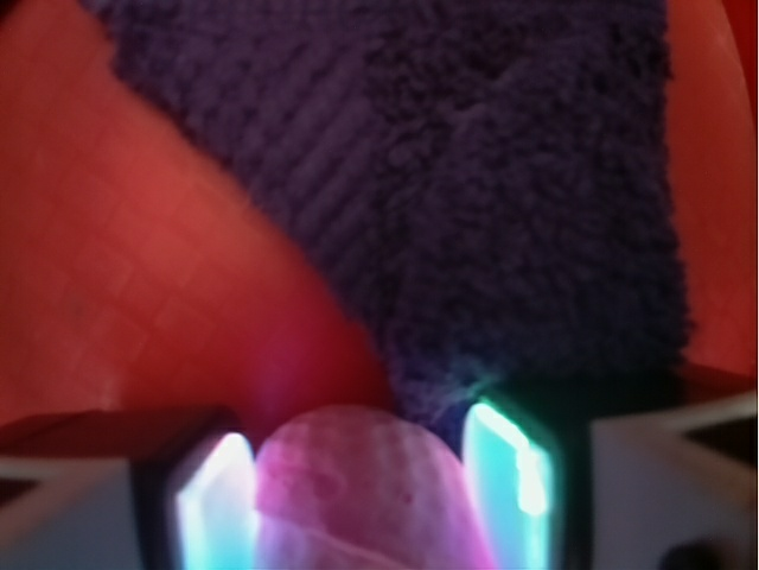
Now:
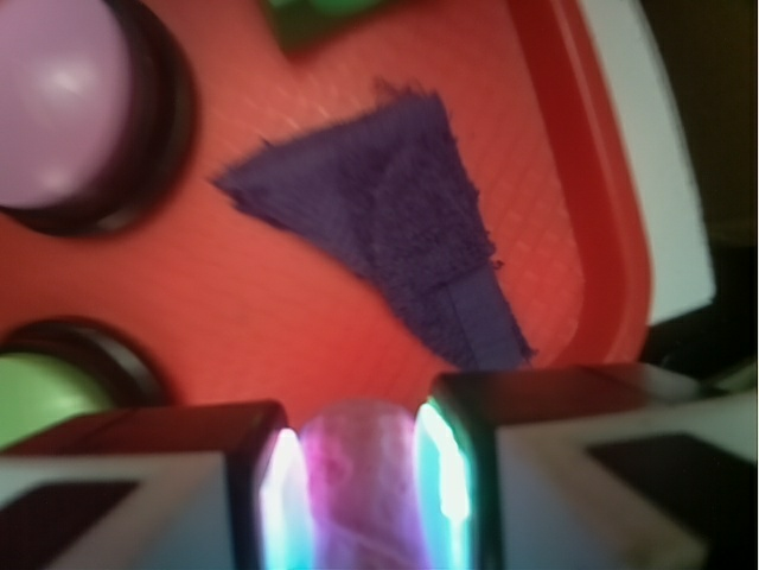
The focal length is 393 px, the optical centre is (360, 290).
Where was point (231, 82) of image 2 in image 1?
out of view
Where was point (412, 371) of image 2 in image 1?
hidden
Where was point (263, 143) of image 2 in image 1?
out of view
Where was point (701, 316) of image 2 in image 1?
out of view
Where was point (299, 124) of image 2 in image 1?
out of view
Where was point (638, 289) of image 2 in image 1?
out of view
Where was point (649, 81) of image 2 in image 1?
out of view
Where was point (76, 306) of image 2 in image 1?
out of view
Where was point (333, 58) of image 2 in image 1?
out of view
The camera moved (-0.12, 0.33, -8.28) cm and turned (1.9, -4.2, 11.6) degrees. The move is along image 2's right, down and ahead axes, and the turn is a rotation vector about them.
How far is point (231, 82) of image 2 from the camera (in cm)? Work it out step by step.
Same point in image 1: out of view, so can't triangulate
Depth ≈ 13.4 cm
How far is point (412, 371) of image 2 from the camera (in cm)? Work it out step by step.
Same point in image 1: hidden, so can't triangulate
Depth ≈ 14.8 cm
